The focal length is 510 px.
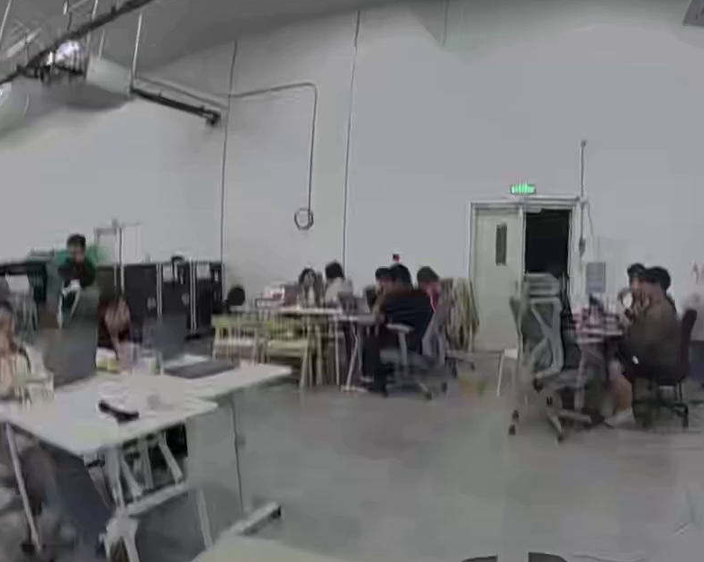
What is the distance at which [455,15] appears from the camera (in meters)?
7.049

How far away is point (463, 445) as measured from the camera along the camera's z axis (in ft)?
11.099

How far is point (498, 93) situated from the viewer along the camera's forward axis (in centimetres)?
677.3

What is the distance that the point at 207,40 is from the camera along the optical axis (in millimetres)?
8922

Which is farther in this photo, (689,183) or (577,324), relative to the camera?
(689,183)

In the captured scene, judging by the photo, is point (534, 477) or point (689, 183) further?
point (689, 183)

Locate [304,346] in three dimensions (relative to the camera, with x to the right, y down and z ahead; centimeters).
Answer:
(-49.5, 65.9, 527.2)

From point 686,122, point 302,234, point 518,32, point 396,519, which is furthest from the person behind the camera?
point 302,234

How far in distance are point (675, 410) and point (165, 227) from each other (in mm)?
9028

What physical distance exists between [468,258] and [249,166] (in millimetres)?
4136

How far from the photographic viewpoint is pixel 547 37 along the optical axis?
252.80 inches

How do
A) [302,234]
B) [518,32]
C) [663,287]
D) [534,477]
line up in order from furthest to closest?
1. [302,234]
2. [518,32]
3. [663,287]
4. [534,477]

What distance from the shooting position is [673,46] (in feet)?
18.325

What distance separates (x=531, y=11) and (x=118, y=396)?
23.552 feet

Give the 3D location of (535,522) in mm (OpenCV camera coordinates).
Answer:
(857, 1201, 2218)

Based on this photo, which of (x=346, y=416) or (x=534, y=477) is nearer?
(x=534, y=477)

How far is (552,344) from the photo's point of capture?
338.2cm

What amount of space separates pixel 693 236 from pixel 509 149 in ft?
9.114

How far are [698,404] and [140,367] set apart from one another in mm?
4646

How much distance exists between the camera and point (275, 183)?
27.838 ft

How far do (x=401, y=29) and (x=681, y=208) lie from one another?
4953 millimetres

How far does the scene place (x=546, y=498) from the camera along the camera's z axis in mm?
2464

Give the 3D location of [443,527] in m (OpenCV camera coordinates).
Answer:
(0.395, 1.188, 2.258)
